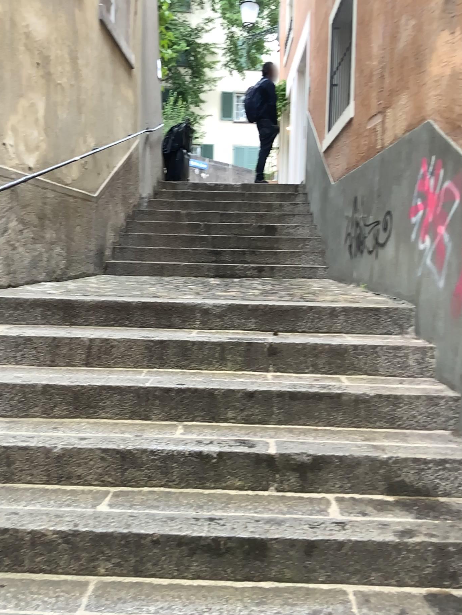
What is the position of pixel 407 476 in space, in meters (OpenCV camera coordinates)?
(0.67, 0.64, 2.03)

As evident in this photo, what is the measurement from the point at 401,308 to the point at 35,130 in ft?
9.21

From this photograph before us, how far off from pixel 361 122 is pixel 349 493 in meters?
3.01

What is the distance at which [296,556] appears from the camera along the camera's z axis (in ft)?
5.72

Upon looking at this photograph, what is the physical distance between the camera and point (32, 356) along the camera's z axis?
257 centimetres

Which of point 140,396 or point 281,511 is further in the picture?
point 140,396

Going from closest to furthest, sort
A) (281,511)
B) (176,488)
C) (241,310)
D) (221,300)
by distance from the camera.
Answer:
(281,511) < (176,488) < (241,310) < (221,300)

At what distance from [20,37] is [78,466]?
295 cm

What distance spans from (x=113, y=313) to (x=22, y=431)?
93 cm

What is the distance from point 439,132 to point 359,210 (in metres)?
1.50

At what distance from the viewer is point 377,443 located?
2108 mm

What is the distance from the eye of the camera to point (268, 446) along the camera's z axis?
6.77 feet

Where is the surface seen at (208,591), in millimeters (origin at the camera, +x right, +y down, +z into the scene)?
(-70, 892, 1692)

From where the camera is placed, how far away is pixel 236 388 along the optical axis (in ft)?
7.79

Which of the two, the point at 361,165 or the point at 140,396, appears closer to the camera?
the point at 140,396

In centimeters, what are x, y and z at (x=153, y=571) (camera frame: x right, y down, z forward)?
(-25, 86, 174)

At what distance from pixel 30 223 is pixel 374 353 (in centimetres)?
252

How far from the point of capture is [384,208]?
3.35 metres

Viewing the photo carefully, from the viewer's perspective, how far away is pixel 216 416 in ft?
7.56

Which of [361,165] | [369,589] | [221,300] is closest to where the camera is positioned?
[369,589]

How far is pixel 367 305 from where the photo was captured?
9.73 feet

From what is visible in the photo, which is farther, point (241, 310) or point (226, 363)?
point (241, 310)

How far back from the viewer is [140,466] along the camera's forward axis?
204 cm
